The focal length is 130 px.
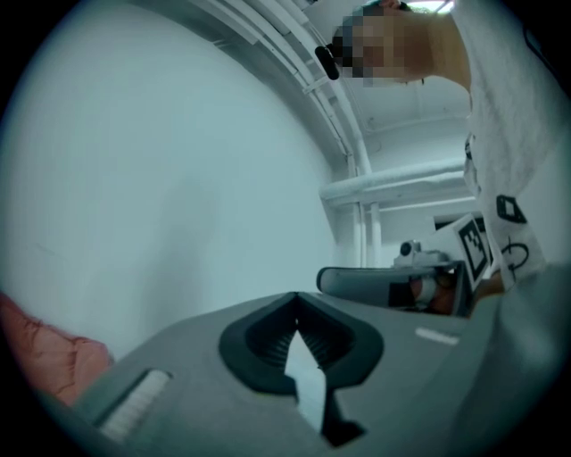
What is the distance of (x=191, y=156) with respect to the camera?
0.475m

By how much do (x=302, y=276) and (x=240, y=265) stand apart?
55.3 cm

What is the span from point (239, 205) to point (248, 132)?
492mm

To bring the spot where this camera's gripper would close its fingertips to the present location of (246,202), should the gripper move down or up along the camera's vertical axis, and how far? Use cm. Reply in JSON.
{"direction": "up", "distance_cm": 19.1}

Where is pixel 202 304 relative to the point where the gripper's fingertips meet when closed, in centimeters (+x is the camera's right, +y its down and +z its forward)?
(-37.8, 27.2, 35.4)

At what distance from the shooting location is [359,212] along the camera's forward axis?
137.6 centimetres

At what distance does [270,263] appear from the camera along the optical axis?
2.595 feet

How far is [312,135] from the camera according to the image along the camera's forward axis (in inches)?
57.44

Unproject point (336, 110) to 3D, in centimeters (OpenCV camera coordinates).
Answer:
(55.0, -141.1, 126.8)

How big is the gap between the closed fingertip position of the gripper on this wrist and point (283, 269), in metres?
0.792

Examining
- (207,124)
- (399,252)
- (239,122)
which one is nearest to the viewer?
(207,124)

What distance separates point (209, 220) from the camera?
21.06 inches

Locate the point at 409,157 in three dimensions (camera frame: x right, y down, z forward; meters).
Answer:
(1.353, -0.806, 1.145)

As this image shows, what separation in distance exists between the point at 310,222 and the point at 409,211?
44.98 inches

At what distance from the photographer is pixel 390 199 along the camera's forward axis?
1167 mm

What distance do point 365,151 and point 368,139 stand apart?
1.932ft

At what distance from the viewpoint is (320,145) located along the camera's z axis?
5.225 feet

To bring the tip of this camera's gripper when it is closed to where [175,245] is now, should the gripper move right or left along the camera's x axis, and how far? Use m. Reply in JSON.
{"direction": "left", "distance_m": 0.446}

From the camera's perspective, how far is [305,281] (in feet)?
3.452

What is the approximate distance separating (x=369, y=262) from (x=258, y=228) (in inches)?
44.88

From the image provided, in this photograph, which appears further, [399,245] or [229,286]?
[399,245]

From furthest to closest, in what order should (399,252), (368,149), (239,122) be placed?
(368,149), (399,252), (239,122)

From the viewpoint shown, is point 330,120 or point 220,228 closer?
point 220,228

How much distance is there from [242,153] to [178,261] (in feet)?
2.076

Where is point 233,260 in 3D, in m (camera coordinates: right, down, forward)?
(-0.275, 0.156, 0.607)

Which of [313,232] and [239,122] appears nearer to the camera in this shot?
[239,122]

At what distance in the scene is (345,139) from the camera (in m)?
1.378
